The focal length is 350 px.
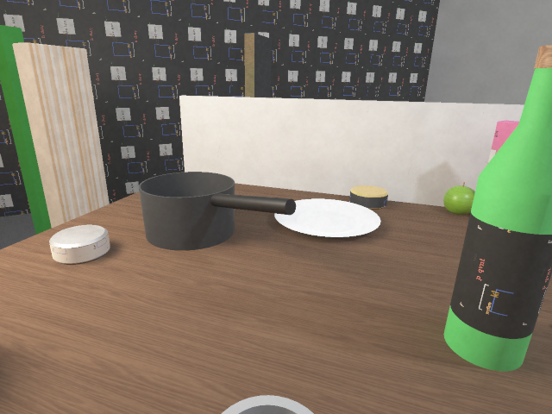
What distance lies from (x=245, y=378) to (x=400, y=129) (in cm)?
72.0

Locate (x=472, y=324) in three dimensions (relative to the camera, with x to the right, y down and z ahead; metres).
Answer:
(0.197, 0.118, 0.359)

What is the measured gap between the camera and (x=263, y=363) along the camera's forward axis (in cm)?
35.9

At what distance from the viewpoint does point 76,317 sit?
0.42 metres

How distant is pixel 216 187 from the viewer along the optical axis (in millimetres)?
712

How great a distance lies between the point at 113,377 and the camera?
1.104 ft

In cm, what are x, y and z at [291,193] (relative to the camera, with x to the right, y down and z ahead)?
(3.7, -3.4, 90.2)

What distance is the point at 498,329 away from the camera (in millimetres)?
345

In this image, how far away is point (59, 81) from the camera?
1.35 meters

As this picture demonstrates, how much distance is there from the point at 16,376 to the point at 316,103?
0.81 metres

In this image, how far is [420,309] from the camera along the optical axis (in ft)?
1.49

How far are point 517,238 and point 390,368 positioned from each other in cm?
17.2

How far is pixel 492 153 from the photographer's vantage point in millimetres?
701

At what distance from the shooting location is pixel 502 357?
35.4 centimetres

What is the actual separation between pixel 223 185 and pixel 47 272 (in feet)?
1.09

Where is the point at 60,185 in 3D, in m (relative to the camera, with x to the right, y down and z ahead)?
(-0.880, -0.090, 1.411)
